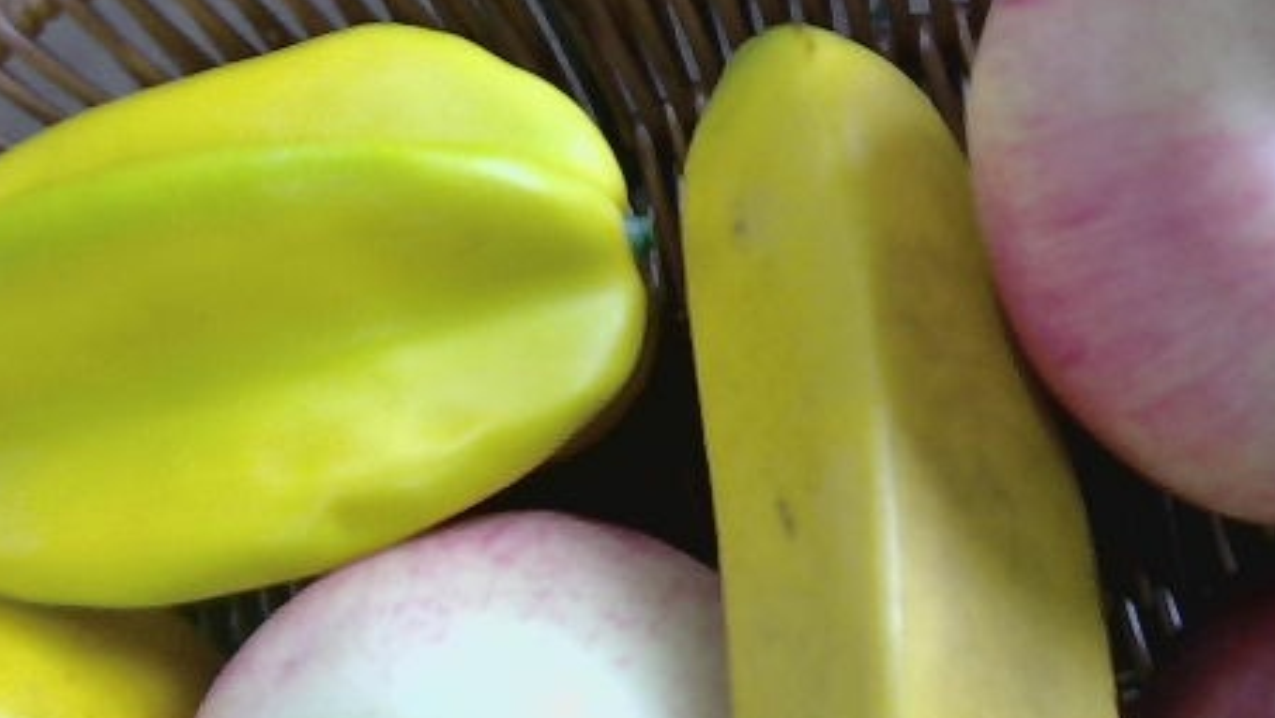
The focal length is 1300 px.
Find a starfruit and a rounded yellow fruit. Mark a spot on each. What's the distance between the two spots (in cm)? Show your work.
Starfruit: pixel (291, 302), depth: about 14.4 cm
Rounded yellow fruit: pixel (57, 710), depth: about 15.0 cm
Difference across the image: about 5.5 cm
Depth difference = 15.0 - 14.4 = 0.6 cm
Distance = sqrt(difference across the image^2 + depth difference^2) = sqrt(5.5^2 + 0.6^2) = 5.5 cm
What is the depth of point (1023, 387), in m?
0.139
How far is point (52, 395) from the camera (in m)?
0.149
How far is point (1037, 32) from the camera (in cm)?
12.4
